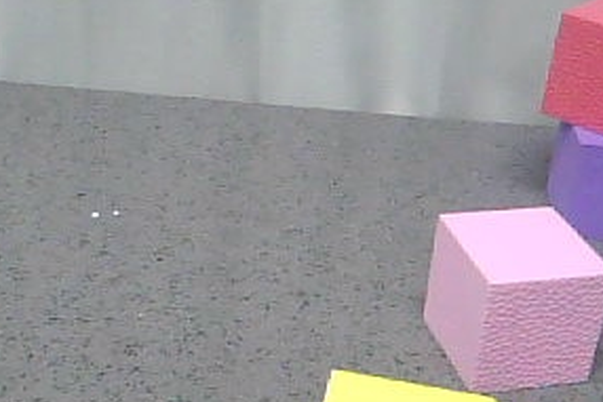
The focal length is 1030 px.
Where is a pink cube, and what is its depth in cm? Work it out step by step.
Location: (517, 297)
Edge pixels: (513, 208), (526, 385)
Size in pixels = √((526 - 513)² + (385 - 208)²) = 177 px
Real size ≈ 8.4 cm
Distance = focal length · real size / size in pixels = 1030 · 8.4 / 177 = 48.9 cm
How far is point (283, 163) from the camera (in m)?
0.660
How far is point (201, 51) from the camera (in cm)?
72.6
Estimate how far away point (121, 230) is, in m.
0.571
